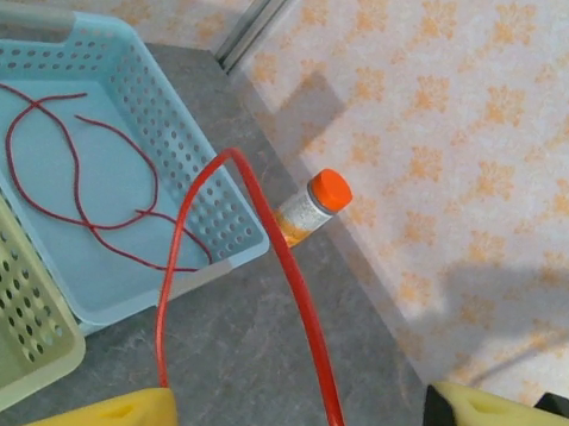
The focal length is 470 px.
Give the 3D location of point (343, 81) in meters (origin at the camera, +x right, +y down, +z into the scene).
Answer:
(0.088, -0.195, 0.703)

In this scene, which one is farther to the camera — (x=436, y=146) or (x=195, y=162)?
(x=436, y=146)

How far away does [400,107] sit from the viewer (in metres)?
0.660

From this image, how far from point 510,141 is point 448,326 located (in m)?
0.276

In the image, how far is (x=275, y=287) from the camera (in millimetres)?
558

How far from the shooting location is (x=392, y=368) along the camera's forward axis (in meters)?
0.615

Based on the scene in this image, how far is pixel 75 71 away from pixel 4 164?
14.9 centimetres

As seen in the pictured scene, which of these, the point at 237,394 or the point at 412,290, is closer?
the point at 237,394

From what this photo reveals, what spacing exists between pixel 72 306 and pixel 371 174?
19.57 inches

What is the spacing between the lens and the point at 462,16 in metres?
0.593

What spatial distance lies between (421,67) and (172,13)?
34.9 cm

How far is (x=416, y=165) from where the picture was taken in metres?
0.662

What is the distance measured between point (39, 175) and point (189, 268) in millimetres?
164

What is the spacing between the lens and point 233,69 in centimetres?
80.3

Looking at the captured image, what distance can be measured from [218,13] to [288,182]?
10.76 inches

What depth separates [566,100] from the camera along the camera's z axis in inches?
21.44

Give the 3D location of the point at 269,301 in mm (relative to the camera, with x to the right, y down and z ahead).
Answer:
(-17, 103, 539)

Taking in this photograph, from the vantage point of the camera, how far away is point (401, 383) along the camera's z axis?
61.1cm

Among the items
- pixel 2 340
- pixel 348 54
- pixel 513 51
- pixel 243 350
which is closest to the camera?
pixel 2 340

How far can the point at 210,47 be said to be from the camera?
76.6cm

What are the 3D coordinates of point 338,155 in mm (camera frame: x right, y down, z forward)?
(84, -89, 731)

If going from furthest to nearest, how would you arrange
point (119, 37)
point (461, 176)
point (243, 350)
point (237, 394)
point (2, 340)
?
point (461, 176), point (119, 37), point (243, 350), point (237, 394), point (2, 340)
